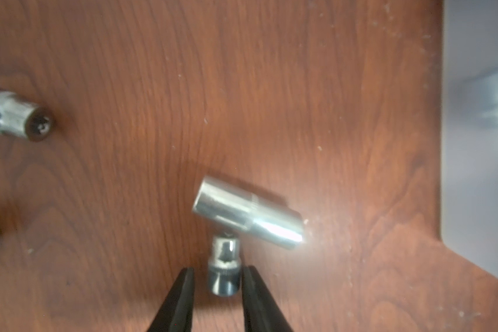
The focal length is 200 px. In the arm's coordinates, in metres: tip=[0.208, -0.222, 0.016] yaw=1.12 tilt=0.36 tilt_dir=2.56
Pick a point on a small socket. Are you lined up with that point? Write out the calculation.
Small socket: at (224, 266)
Where the gripper would land: (220, 271)
Error right in the picture ≈ 0.002 m
Error up in the picture ≈ 0.004 m
Picture right, in the arm's axes = (cos(yaw), sin(yaw)) = (cos(1.12), sin(1.12)) = (0.436, 0.900)
Picture up, in the arm's axes = (-sin(yaw), cos(yaw)) = (-0.900, 0.436)
Move = error right × picture right + error up × picture up = 0.002 × (0.436, 0.900) + 0.004 × (-0.900, 0.436) = (-0.003, 0.004) m
Goal = tip + move = (0.208, -0.222) + (-0.003, 0.004) = (0.205, -0.218) m
Length of the move = √((-0.003)² + 0.004²) = 0.005 m
Lined up (within 0.02 m)? 0.005 < 0.02, so yes
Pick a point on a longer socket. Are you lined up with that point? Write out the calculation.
Longer socket: at (246, 215)
Where the gripper would land: (220, 271)
Error right in the picture ≈ 0.012 m
Error up in the picture ≈ 0.029 m
Picture right, in the arm's axes = (cos(yaw), sin(yaw)) = (cos(1.12), sin(1.12)) = (0.436, 0.900)
Picture up, in the arm's axes = (-sin(yaw), cos(yaw)) = (-0.900, 0.436)
Move = error right × picture right + error up × picture up = 0.012 × (0.436, 0.900) + 0.029 × (-0.900, 0.436) = (-0.021, 0.023) m
Goal = tip + move = (0.208, -0.222) + (-0.021, 0.023) = (0.187, -0.199) m
Length of the move = √((-0.021)² + 0.023²) = 0.031 m
Lined up (within 0.02 m)? 0.031 ≥ 0.02, so no
